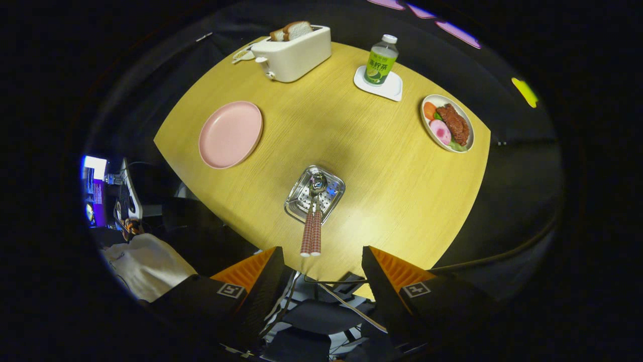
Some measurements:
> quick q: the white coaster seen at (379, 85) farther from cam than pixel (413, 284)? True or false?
True.
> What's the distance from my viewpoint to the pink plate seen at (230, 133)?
37.0 cm.
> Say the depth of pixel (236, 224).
37.4 cm.
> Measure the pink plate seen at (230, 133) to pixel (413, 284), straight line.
49.0 cm.
